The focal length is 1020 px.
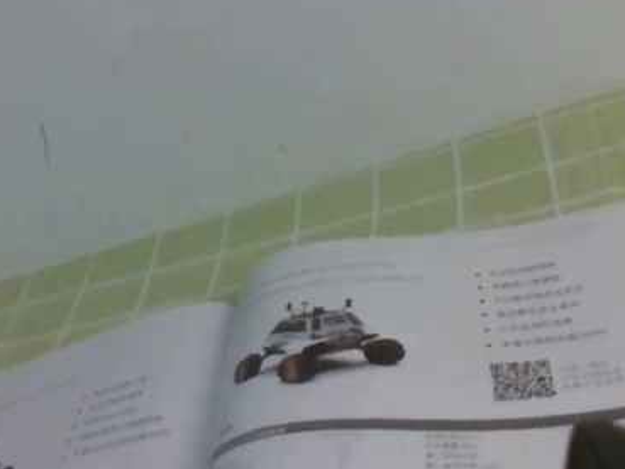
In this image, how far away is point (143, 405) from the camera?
48.5cm

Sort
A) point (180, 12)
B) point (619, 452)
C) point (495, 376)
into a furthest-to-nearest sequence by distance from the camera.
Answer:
point (180, 12) > point (495, 376) > point (619, 452)

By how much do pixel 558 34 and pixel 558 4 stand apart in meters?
0.017

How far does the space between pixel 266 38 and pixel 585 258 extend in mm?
213

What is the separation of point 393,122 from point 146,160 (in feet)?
0.496

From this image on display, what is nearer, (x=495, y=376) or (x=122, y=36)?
(x=495, y=376)

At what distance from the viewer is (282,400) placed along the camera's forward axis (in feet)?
1.450

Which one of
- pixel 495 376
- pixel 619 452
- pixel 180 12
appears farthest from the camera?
pixel 180 12

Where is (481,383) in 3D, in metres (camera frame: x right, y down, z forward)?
(0.068, 0.060, 0.424)

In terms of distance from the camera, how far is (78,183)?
634mm

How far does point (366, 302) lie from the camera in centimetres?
48.8

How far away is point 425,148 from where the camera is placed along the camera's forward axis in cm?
59.7

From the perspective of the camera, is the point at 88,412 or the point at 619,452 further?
the point at 88,412

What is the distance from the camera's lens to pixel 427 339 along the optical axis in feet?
1.493

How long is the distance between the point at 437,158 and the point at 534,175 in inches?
2.55

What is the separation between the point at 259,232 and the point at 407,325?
146 millimetres

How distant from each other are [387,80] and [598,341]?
213 millimetres

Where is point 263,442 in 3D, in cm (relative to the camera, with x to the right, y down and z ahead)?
(-2.0, 8.6, 42.4)

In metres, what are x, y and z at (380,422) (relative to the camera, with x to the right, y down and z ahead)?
(0.027, 0.076, 0.418)

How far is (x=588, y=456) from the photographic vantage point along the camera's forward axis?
0.366 feet

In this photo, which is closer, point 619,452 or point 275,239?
point 619,452

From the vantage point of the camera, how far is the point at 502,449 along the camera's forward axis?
393mm

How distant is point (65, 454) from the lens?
475mm
